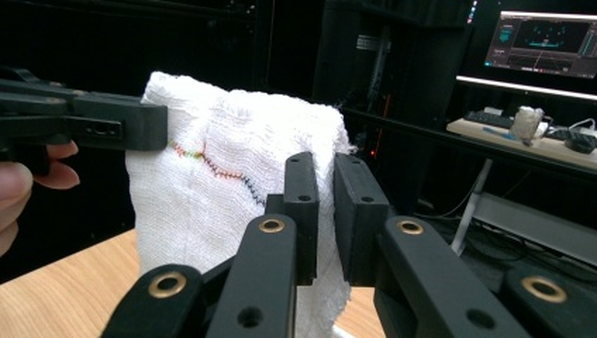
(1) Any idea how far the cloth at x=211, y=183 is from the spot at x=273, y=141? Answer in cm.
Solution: 4 centimeters
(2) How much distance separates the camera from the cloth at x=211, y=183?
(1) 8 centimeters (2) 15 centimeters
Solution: (2)
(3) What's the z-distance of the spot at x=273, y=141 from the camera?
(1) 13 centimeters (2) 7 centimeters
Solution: (1)
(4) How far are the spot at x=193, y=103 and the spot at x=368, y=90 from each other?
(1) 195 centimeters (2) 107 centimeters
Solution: (1)
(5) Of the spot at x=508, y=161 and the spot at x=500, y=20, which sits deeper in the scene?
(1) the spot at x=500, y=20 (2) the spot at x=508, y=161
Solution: (1)
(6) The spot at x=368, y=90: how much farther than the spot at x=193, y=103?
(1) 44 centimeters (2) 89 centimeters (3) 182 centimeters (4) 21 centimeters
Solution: (3)
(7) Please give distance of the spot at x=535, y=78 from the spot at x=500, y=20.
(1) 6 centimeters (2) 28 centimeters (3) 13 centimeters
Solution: (2)
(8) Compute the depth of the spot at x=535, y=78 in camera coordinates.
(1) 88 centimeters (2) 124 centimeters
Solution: (2)
